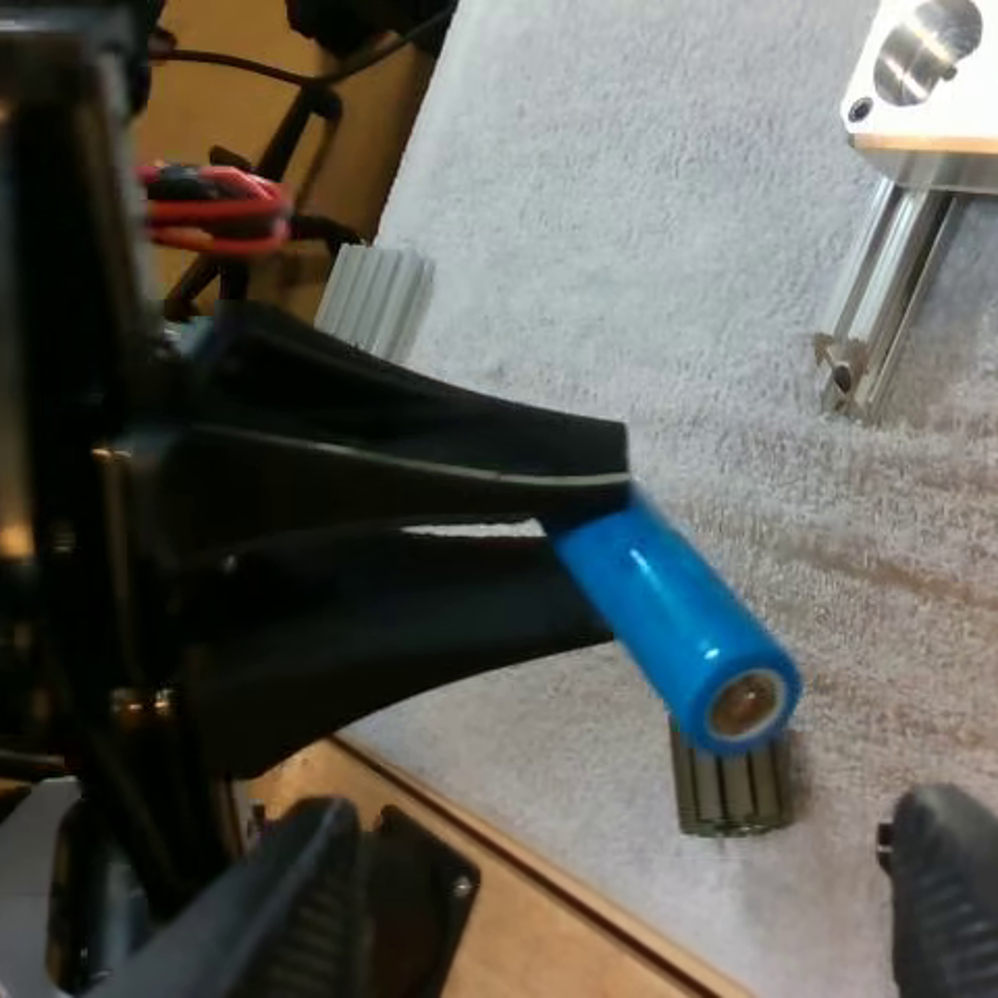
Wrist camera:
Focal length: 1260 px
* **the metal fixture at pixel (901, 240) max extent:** 8.4 cm
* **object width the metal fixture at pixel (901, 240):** 2.8 cm
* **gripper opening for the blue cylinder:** 1.7 cm
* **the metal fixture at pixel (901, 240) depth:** 45.3 cm
